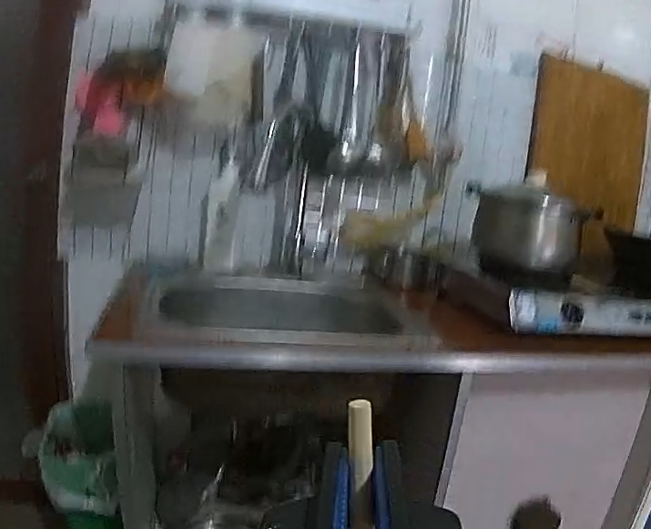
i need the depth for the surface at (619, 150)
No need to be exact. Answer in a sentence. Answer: The camera sees the surface at (619, 150) at a depth of 153 cm.
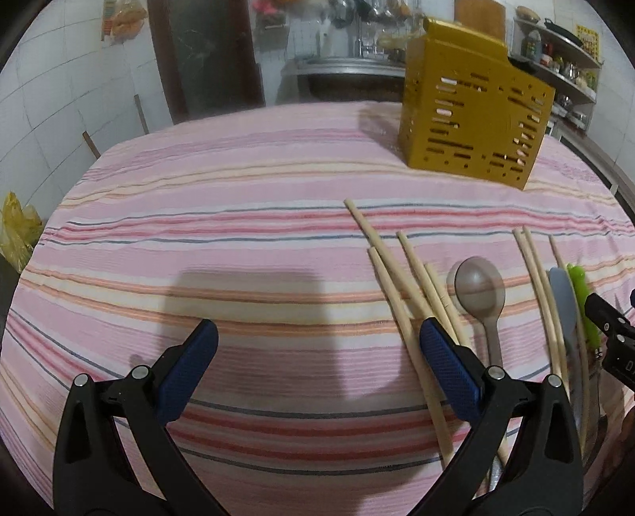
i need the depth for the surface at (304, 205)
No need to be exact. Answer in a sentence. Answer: The camera sees the surface at (304, 205) at a depth of 18 cm.
